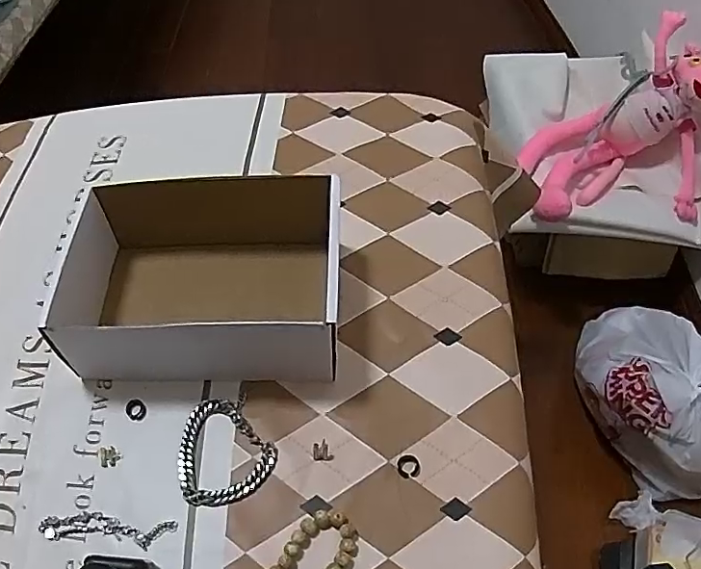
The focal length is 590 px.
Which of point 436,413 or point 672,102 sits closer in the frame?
point 436,413

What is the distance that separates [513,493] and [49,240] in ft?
1.342

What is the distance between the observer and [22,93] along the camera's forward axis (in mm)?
1348

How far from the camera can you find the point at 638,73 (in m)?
0.858

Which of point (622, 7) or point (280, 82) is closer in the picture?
point (622, 7)

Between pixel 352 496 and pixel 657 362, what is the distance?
55.4 cm

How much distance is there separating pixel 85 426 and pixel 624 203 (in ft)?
2.592

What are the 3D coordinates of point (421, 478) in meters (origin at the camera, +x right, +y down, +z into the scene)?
(0.042, 0.116, 0.341)

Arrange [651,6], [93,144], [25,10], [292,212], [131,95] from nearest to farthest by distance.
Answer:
[292,212], [93,144], [25,10], [651,6], [131,95]

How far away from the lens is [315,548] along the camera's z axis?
316mm

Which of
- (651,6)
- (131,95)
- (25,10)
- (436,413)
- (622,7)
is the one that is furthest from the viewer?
(131,95)

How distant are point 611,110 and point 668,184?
0.489 feet

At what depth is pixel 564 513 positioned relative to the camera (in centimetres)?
74.9

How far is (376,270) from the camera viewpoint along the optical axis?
43.4 centimetres

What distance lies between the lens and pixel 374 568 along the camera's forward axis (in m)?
0.309

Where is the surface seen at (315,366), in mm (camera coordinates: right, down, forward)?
(-22, 50, 363)

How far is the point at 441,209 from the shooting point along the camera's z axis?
470mm

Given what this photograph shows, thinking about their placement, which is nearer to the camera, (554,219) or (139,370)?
(139,370)

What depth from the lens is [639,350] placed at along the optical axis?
2.435ft

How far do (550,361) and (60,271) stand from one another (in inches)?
29.42

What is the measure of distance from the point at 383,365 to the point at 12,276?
31.0 centimetres

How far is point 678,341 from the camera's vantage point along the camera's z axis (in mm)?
743

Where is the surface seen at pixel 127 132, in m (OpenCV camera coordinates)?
(-0.213, -0.153, 0.534)
